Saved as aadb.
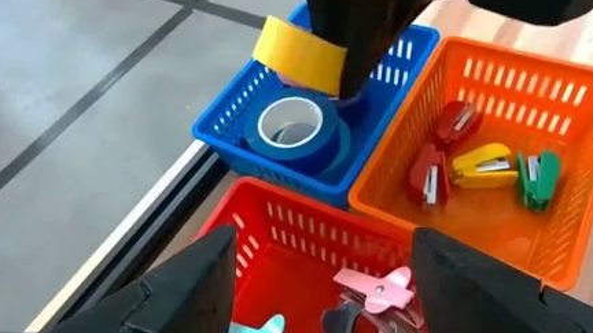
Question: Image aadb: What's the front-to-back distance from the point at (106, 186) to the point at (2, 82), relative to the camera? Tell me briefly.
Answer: Close to 18.6 inches.

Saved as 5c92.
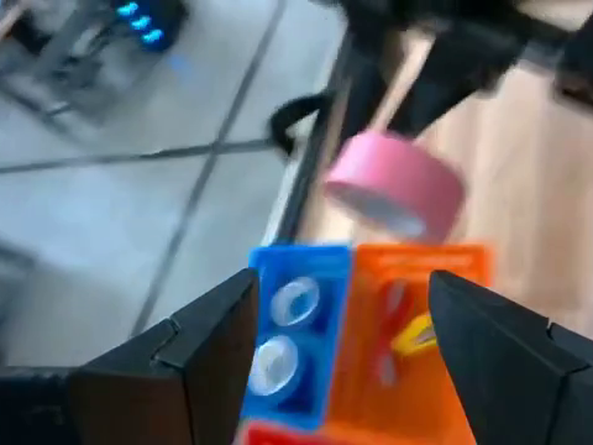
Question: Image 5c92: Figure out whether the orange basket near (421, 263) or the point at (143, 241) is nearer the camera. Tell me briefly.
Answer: Going with the orange basket near (421, 263).

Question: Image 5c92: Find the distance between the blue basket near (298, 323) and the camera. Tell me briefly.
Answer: Somewhere near 14.5 inches.

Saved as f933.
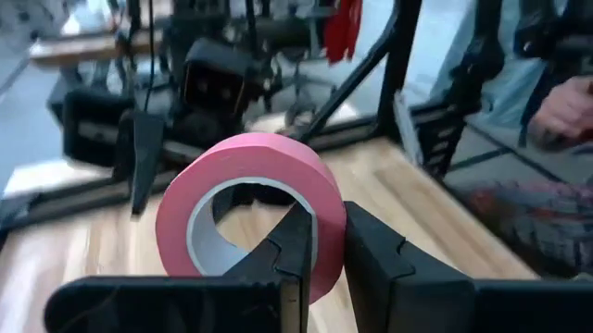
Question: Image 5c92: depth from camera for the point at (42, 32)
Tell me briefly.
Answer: About 106.8 inches.

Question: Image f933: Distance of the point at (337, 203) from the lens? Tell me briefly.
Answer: 3.6 inches from the camera.

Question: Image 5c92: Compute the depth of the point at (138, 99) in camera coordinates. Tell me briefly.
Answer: About 116.4 inches from the camera.

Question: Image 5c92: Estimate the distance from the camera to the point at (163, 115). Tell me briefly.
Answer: Roughly 104.1 inches from the viewpoint.

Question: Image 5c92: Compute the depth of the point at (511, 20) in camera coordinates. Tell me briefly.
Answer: Maybe 6.3 inches.

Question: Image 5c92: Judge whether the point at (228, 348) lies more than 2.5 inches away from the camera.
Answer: Yes.

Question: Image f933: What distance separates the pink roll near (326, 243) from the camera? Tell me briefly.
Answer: Approximately 3.7 inches.

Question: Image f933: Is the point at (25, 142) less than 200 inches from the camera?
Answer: Yes.

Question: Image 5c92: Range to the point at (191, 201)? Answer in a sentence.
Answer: It's about 80.4 inches away.

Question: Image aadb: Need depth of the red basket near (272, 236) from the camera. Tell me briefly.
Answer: Somewhere near 11.2 inches.

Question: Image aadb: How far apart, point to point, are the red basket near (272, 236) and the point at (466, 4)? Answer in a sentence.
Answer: I'd say 11.6 inches.

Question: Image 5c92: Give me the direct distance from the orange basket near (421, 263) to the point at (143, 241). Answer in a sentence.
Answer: The distance is about 78.2 inches.

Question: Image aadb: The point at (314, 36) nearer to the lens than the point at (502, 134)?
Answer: Yes.

